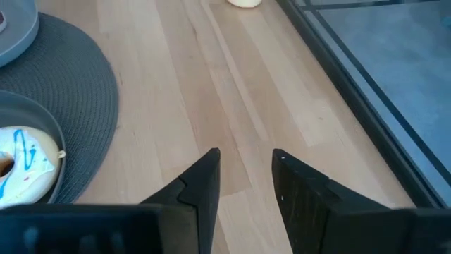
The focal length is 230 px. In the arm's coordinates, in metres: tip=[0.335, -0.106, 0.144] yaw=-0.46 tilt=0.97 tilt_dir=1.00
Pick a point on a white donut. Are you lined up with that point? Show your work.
White donut: at (29, 147)
Where the gripper would land if lowered vertically: (214, 226)
Offset right in the image ≈ -0.173 m
Offset up in the image ≈ 0.052 m
Image right, in the arm's axes = (cos(yaw), sin(yaw)) = (cos(-0.46), sin(-0.46)) = (0.896, -0.444)
Image up, in the arm's axes = (-sin(yaw), cos(yaw)) = (0.444, 0.896)
Move = offset right * image right + offset up * image up = -0.173 * (0.896, -0.444) + 0.052 * (0.444, 0.896) = (-0.132, 0.123) m
Goal = tip + move = (0.335, -0.106) + (-0.132, 0.123) = (0.203, 0.017) m
Distance to move = sqrt((-0.132)^2 + 0.123^2) = 0.180 m
Lined up (within 0.02 m)? 0.180 >= 0.02, so no
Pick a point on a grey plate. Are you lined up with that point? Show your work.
Grey plate: at (22, 113)
Where the gripper would land if lowered vertically: (214, 226)
Offset right in the image ≈ -0.217 m
Offset up in the image ≈ 0.105 m
Image right, in the arm's axes = (cos(yaw), sin(yaw)) = (cos(-0.46), sin(-0.46)) = (0.896, -0.444)
Image up, in the arm's axes = (-sin(yaw), cos(yaw)) = (0.444, 0.896)
Move = offset right * image right + offset up * image up = -0.217 * (0.896, -0.444) + 0.105 * (0.444, 0.896) = (-0.148, 0.190) m
Goal = tip + move = (0.335, -0.106) + (-0.148, 0.190) = (0.187, 0.084) m
Distance to move = sqrt((-0.148)^2 + 0.190^2) = 0.241 m
Lined up (within 0.02 m)? 0.241 >= 0.02, so no
